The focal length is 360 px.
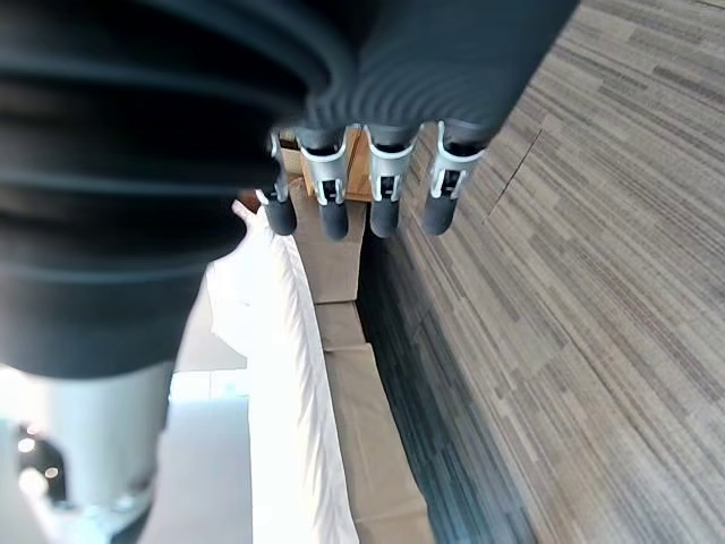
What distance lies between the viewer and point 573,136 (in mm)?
788

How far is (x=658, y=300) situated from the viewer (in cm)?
65.3

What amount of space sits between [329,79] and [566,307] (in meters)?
0.901

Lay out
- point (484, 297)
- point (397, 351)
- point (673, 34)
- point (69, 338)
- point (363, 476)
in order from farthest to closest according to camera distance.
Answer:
point (397, 351) → point (484, 297) → point (363, 476) → point (673, 34) → point (69, 338)

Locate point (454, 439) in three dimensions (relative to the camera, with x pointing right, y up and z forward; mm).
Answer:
(354, -485, 1160)

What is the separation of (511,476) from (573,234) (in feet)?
2.123

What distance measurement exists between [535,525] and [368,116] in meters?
1.128

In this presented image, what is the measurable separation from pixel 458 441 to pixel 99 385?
48.32 inches

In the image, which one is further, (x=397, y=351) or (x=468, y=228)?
(x=397, y=351)

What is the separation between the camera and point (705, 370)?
23.29 inches

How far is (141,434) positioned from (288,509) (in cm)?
89.8

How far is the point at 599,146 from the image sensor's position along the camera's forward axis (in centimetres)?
74.0

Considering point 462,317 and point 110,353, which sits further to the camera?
point 462,317

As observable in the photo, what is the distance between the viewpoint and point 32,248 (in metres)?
0.055

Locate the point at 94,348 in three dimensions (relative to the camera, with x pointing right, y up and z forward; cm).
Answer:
(-5.5, -1.3, 7.9)

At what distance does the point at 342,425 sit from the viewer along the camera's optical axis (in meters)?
0.967

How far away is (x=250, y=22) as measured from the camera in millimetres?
50

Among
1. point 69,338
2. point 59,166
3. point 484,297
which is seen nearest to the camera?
point 59,166

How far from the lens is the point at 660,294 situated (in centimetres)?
64.9

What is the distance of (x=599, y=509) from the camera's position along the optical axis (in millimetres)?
750

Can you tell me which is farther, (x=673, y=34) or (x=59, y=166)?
(x=673, y=34)

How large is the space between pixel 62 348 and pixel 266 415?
1004 mm

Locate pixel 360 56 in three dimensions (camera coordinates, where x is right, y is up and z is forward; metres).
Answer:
(0.003, 0.041, 0.064)
